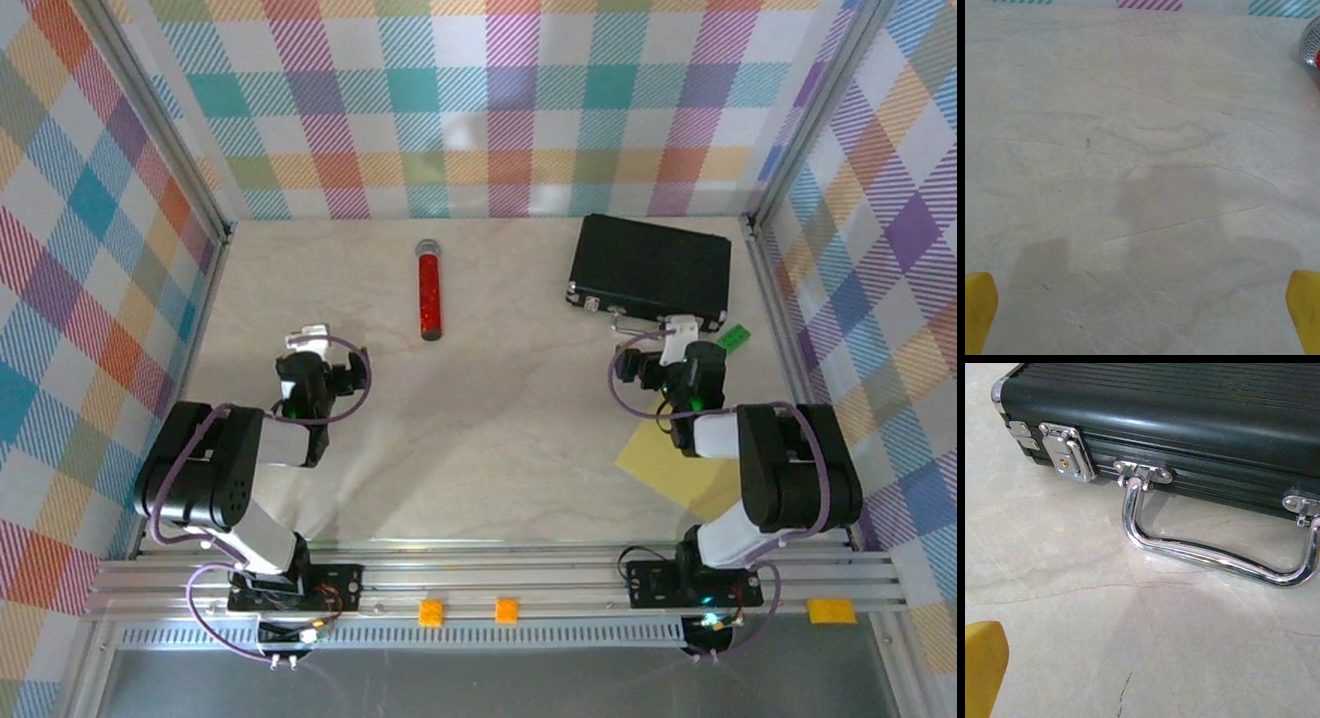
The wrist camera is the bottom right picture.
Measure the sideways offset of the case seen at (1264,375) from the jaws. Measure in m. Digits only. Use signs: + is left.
-0.044
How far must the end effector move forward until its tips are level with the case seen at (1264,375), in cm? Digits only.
11.5
